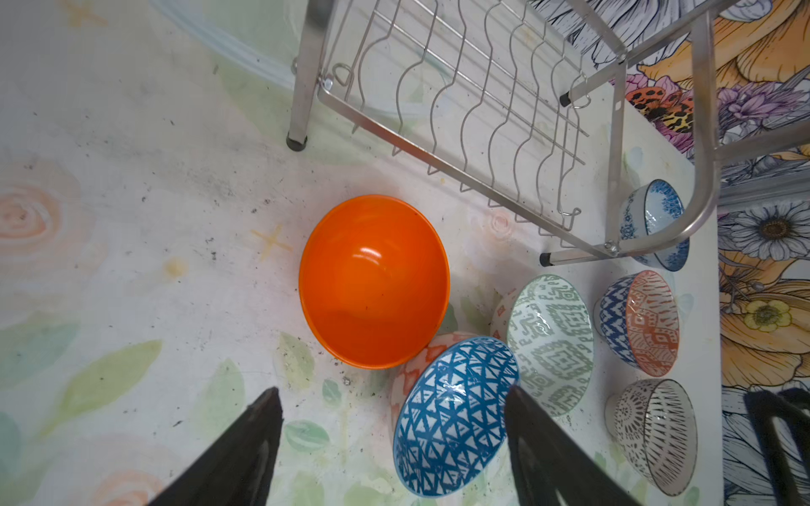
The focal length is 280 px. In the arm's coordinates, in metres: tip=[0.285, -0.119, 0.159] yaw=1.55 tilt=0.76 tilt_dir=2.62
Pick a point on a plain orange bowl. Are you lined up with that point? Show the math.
Plain orange bowl: at (375, 269)
Where the gripper would land if lowered vertically: (329, 357)
Offset right in the image ≈ 0.045 m
Offset up in the image ≈ 0.057 m
Image right, in the arm's axes = (cos(yaw), sin(yaw)) = (cos(1.55), sin(1.55)) = (0.021, 1.000)
Image up, in the arm's axes = (-sin(yaw), cos(yaw)) = (-1.000, 0.021)
Move = offset right × image right + offset up × image up = 0.045 × (0.021, 1.000) + 0.057 × (-1.000, 0.021) = (-0.056, 0.046) m
New position = tip + move = (0.285, -0.119) + (-0.056, 0.046) = (0.229, -0.073) m
Distance to move = √((-0.056)² + 0.046²) = 0.072 m
Lined up (within 0.02 m)? 0.072 ≥ 0.02, so no
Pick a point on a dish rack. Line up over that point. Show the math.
Dish rack: at (479, 55)
Where the gripper would land if lowered vertically: (329, 357)
Offset right in the image ≈ 0.183 m
Offset up in the image ≈ 0.309 m
Image right, in the arm's axes = (cos(yaw), sin(yaw)) = (cos(1.55), sin(1.55)) = (0.021, 1.000)
Image up, in the arm's axes = (-sin(yaw), cos(yaw)) = (-1.000, 0.021)
Move = offset right × image right + offset up × image up = 0.183 × (0.021, 1.000) + 0.309 × (-1.000, 0.021) = (-0.305, 0.189) m
New position = tip + move = (0.285, -0.119) + (-0.305, 0.189) = (-0.020, 0.070) m
Distance to move = √((-0.305)² + 0.189²) = 0.359 m
Lined up already (within 0.02 m)? 0.359 ≥ 0.02, so no
